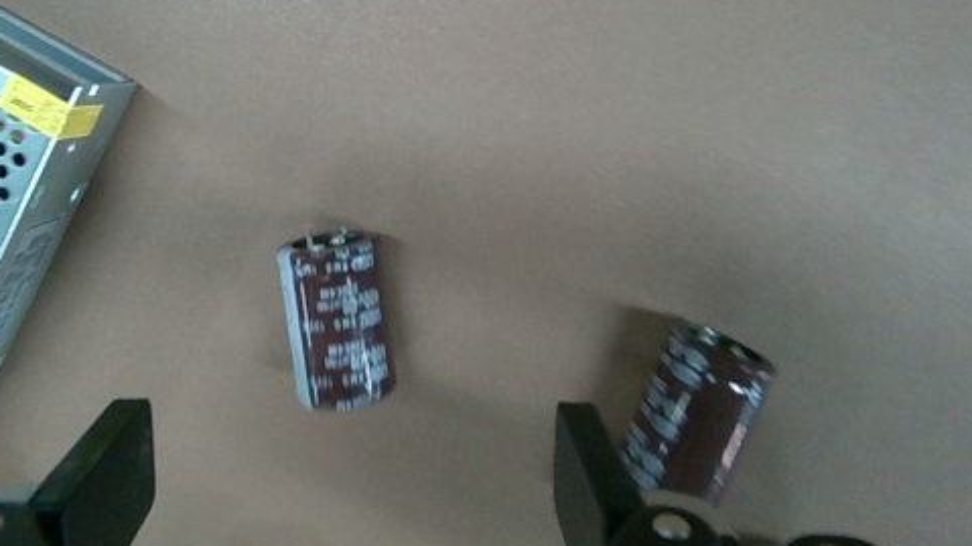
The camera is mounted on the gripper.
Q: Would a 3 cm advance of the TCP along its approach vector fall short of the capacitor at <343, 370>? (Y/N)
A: Y
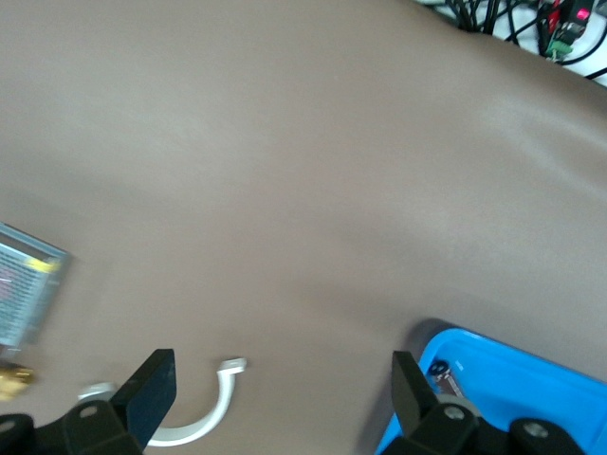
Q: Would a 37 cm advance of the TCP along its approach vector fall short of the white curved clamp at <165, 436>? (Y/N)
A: N
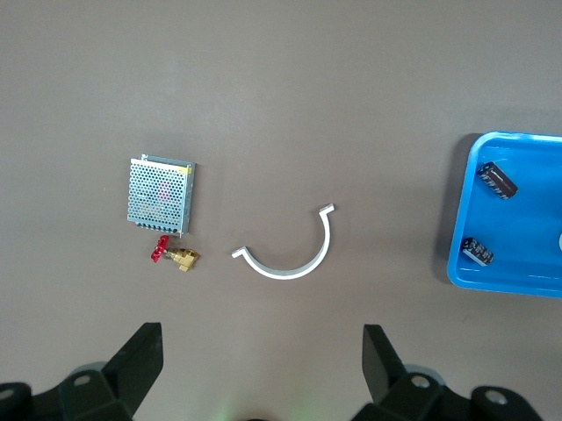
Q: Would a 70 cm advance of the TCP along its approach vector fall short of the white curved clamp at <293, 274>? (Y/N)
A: N
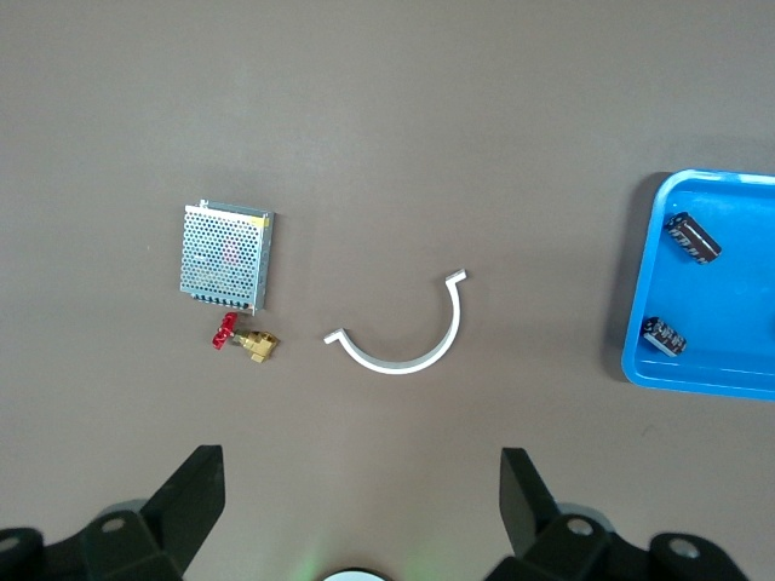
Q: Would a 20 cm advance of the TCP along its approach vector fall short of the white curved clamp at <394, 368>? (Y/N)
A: Y
